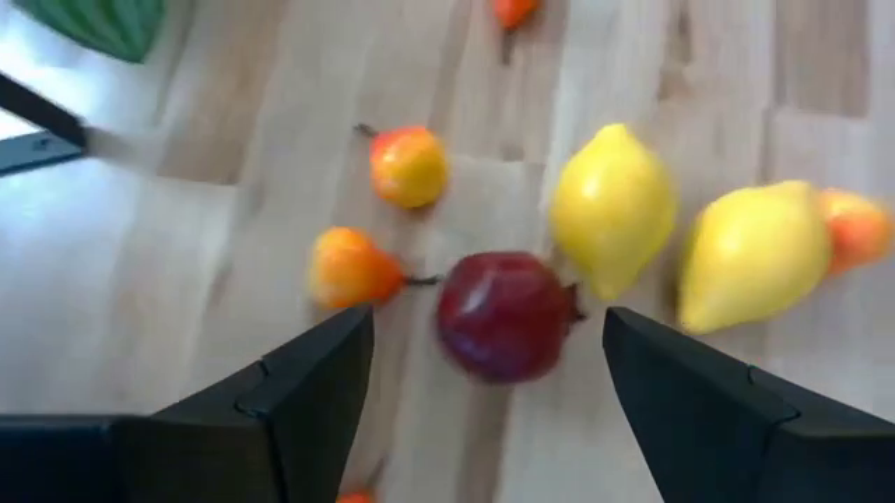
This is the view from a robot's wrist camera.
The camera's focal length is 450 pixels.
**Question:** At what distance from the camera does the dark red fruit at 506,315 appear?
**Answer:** Approximately 0.13 m.

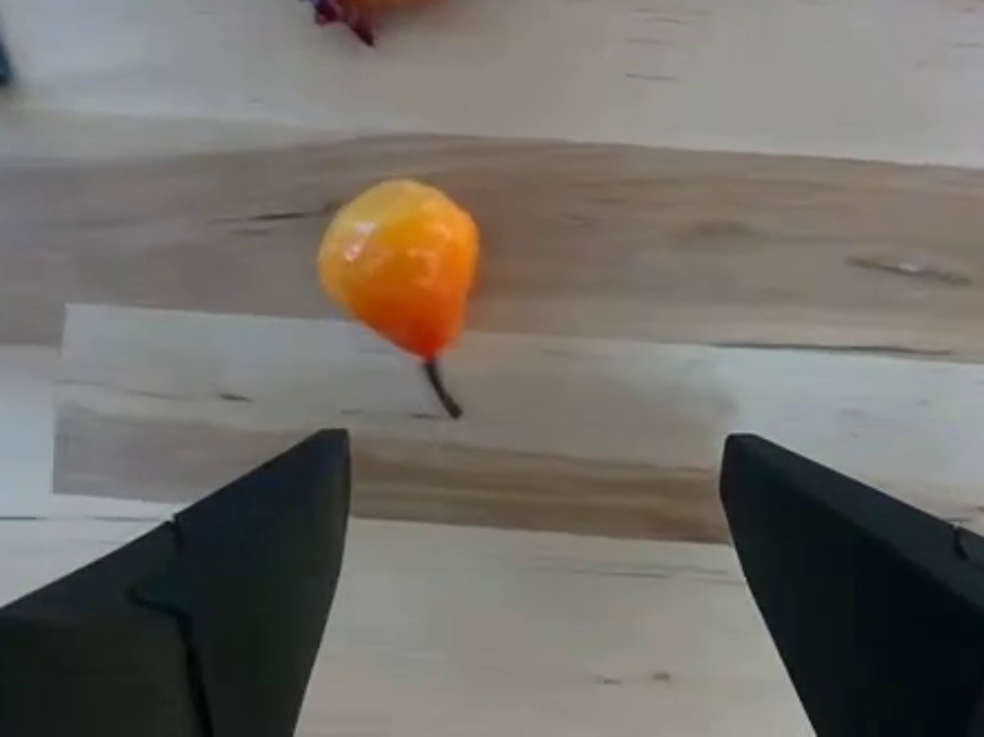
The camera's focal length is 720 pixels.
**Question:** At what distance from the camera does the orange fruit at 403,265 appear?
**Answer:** Approximately 0.14 m.

